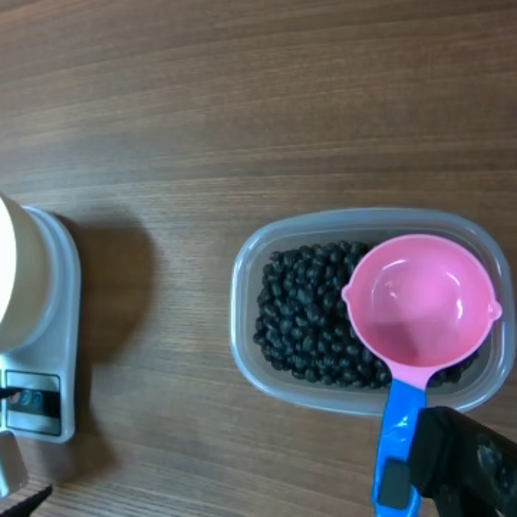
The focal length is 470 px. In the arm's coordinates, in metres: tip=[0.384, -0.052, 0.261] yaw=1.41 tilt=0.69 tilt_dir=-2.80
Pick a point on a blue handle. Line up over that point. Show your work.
Blue handle: pixel (408, 397)
Where the gripper would land: (327, 366)
Offset right in the image ≈ 0.046 m
Offset up in the image ≈ -0.013 m
Image right, in the arm's axes = (cos(yaw), sin(yaw)) = (cos(1.41), sin(1.41)) = (0.160, 0.987)
Image up, in the arm's axes = (-sin(yaw), cos(yaw)) = (-0.987, 0.160)
Move = offset right · image right + offset up · image up = 0.046 · (0.160, 0.987) + (-0.013) · (-0.987, 0.160) = (0.020, 0.043) m
New position = tip + move = (0.384, -0.052) + (0.020, 0.043) = (0.404, -0.009) m
Distance to move = √(0.020² + 0.043²) = 0.047 m
Lined up already (within 0.02 m)? 0.047 ≥ 0.02, so no
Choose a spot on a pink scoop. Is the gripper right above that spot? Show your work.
Pink scoop: pixel (417, 293)
Where the gripper would land: (327, 366)
Offset right in the image ≈ 0.054 m
Offset up in the image ≈ 0.044 m
Image right, in the arm's axes = (cos(yaw), sin(yaw)) = (cos(1.41), sin(1.41)) = (0.160, 0.987)
Image up, in the arm's axes = (-sin(yaw), cos(yaw)) = (-0.987, 0.160)
Move = offset right · image right + offset up · image up = 0.054 · (0.160, 0.987) + 0.044 · (-0.987, 0.160) = (-0.035, 0.060) m
New position = tip + move = (0.384, -0.052) + (-0.035, 0.060) = (0.349, 0.008) m
Distance to move = √((-0.035)² + 0.060²) = 0.069 m
Lined up (within 0.02 m)? 0.069 ≥ 0.02, so no
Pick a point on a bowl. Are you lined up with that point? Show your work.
Bowl: pixel (369, 224)
Where the gripper would land: (327, 366)
Offset right in the image ≈ 0.031 m
Offset up in the image ≈ 0.086 m
Image right, in the arm's axes = (cos(yaw), sin(yaw)) = (cos(1.41), sin(1.41)) = (0.160, 0.987)
Image up, in the arm's axes = (-sin(yaw), cos(yaw)) = (-0.987, 0.160)
Move = offset right · image right + offset up · image up = 0.031 · (0.160, 0.987) + 0.086 · (-0.987, 0.160) = (-0.080, 0.044) m
New position = tip + move = (0.384, -0.052) + (-0.080, 0.044) = (0.304, -0.008) m
Distance to move = √((-0.080)² + 0.044²) = 0.091 m
Lined up (within 0.02 m)? 0.091 ≥ 0.02, so no
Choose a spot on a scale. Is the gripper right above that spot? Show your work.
Scale: pixel (35, 368)
Where the gripper would land: (327, 366)
Offset right in the image ≈ -0.266 m
Offset up in the image ≈ -0.013 m
Image right, in the arm's axes = (cos(yaw), sin(yaw)) = (cos(1.41), sin(1.41)) = (0.160, 0.987)
Image up, in the arm's axes = (-sin(yaw), cos(yaw)) = (-0.987, 0.160)
Move = offset right · image right + offset up · image up = -0.266 · (0.160, 0.987) + (-0.013) · (-0.987, 0.160) = (-0.030, -0.265) m
New position = tip + move = (0.384, -0.052) + (-0.030, -0.265) = (0.354, -0.317) m
Distance to move = √((-0.030)² + (-0.265)²) = 0.267 m
Lined up (within 0.02 m)? 0.267 ≥ 0.02, so no
